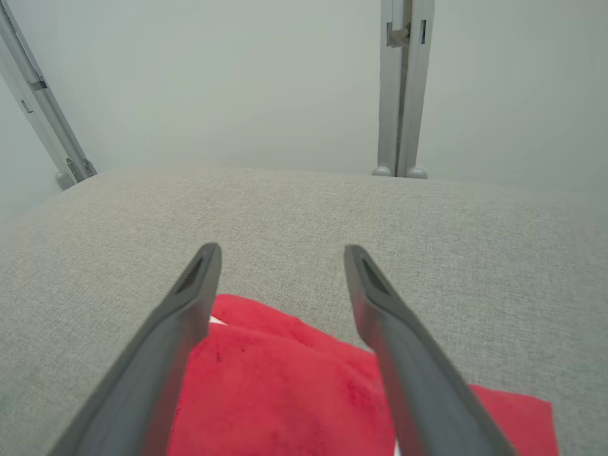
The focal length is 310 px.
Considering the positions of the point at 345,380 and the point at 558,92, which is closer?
the point at 345,380

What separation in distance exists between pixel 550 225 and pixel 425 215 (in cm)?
10.0

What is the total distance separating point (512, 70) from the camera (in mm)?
525

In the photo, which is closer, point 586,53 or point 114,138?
point 586,53

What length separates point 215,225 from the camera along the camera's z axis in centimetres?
33.4

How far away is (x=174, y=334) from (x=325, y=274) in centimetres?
19.6

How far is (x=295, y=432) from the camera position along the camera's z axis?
0.14 m

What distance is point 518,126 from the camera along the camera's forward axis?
569 mm

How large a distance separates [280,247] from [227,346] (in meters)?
0.13

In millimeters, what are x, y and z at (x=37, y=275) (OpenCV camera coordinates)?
(-285, 51, 304)

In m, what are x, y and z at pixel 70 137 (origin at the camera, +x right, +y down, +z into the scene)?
(-0.703, -0.273, 0.873)

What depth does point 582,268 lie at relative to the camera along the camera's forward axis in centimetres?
24.4

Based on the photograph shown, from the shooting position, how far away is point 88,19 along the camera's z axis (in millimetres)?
686

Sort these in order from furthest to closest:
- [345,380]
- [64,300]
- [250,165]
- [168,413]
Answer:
[250,165], [64,300], [345,380], [168,413]

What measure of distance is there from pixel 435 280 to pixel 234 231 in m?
0.19

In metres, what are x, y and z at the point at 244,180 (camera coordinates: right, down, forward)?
(-0.081, -0.065, 0.428)

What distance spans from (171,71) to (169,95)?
62mm

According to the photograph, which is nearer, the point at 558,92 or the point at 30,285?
the point at 30,285

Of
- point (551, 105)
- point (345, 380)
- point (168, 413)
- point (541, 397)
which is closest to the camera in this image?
point (168, 413)

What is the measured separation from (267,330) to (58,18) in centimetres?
97.0

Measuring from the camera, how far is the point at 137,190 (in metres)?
0.44

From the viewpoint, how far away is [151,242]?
1.054 feet

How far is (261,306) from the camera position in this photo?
0.21 meters
